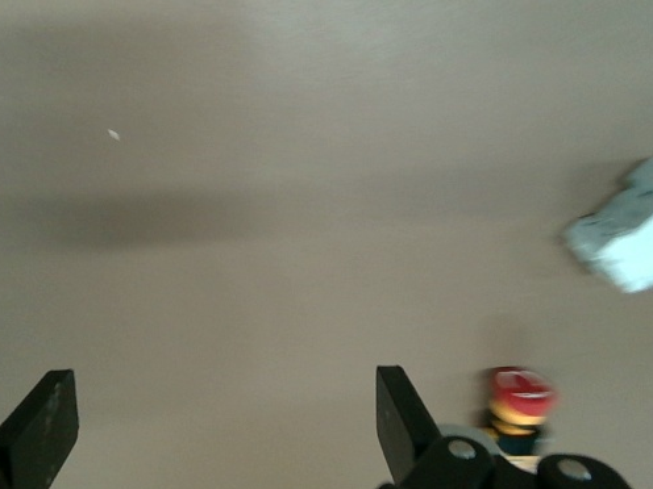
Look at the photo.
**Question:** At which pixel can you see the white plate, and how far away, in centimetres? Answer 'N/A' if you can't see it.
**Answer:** N/A

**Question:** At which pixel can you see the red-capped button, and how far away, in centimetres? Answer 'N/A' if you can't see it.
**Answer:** (519, 401), 34.4 cm

